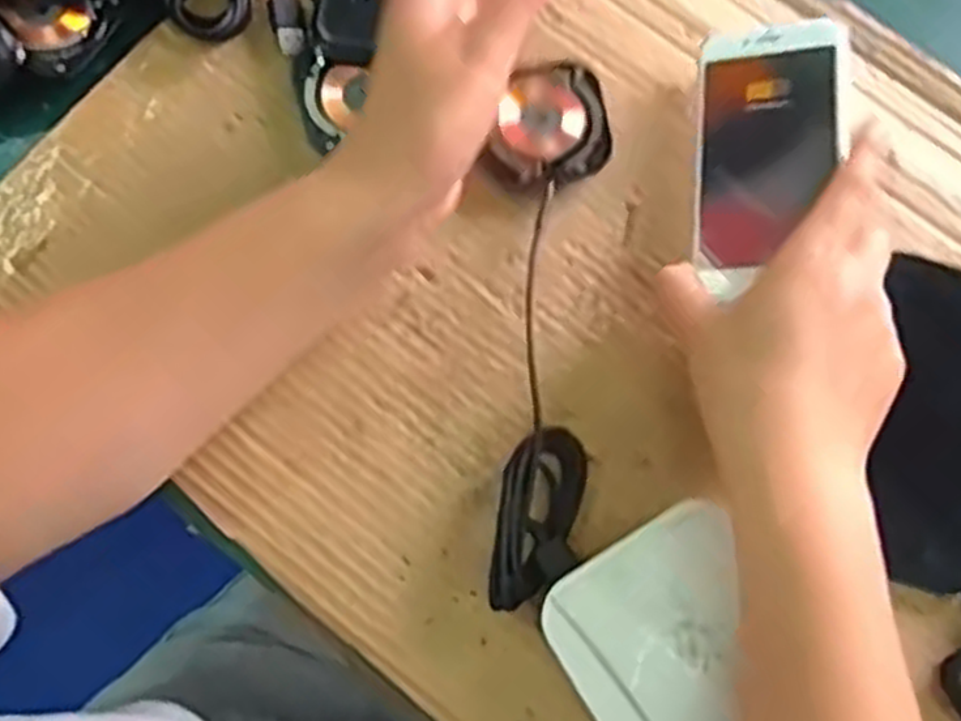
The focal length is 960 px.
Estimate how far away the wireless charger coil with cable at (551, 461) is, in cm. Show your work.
Opposite edges: (544, 62), (544, 596)
Physical size parallel to the image plane: about 22.9 cm
Size in the image = 596 - 62 = 534 px
Distance from the camera = focal length * physical size / size in the image = 960 * 22.9 / 534 = 41.2 cm
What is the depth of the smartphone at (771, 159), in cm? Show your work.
Opposite edges: (753, 30), (742, 291)
Physical size parallel to the image plane: about 11.6 cm
Size in the image = sqrt((753 - 742)^2 + (291 - 30)^2) = 261 px
Distance from the camera = focal length * physical size / size in the image = 960 * 11.6 / 261 = 42.7 cm
